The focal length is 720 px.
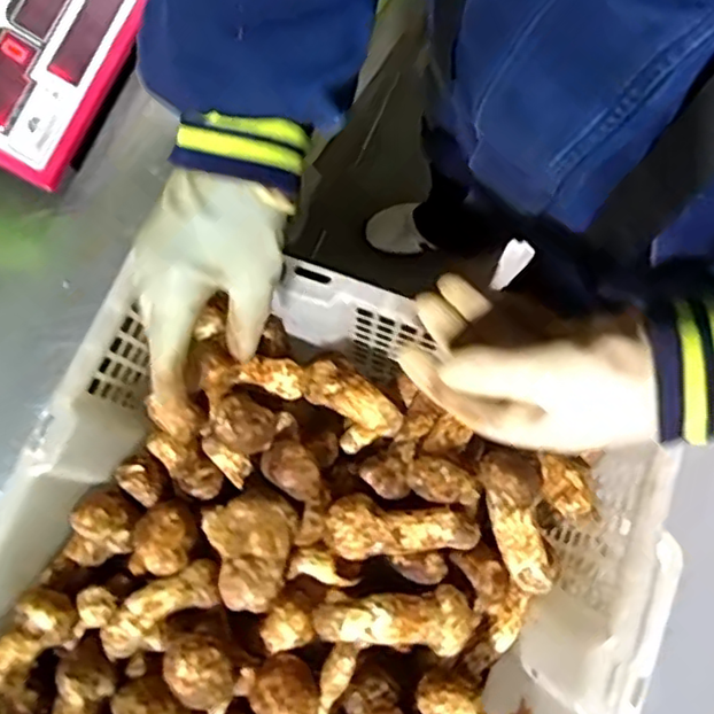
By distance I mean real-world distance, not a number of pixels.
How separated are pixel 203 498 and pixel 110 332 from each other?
0.426 ft

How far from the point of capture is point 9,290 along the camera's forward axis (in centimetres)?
49.6

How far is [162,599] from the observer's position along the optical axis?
0.454 metres

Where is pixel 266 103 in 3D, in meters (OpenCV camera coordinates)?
(-0.042, -0.118, 0.328)

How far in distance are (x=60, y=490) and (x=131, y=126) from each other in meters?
0.265

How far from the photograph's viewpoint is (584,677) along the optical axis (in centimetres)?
41.5

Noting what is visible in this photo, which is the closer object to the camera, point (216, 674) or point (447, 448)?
point (216, 674)

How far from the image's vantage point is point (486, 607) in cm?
50.0

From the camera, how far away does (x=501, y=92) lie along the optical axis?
37.5 cm

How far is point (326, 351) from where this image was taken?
533 millimetres

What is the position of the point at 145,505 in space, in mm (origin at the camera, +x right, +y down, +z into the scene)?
(-146, 101, 496)

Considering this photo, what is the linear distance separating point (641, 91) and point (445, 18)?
0.148m

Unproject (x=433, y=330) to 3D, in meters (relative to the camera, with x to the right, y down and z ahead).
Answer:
(0.041, -0.015, 0.398)

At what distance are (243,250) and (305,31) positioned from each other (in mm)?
111

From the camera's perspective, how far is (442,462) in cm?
46.3

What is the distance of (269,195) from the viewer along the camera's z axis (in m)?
0.353

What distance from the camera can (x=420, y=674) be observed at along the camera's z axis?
47.2 centimetres

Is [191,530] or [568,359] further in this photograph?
[191,530]

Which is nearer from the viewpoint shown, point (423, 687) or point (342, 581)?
point (423, 687)

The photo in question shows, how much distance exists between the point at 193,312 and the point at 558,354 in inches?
7.05

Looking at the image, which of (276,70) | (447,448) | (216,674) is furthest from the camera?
(447,448)

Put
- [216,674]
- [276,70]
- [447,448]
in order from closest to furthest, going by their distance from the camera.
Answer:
[276,70]
[216,674]
[447,448]

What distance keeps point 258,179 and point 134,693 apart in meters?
0.313
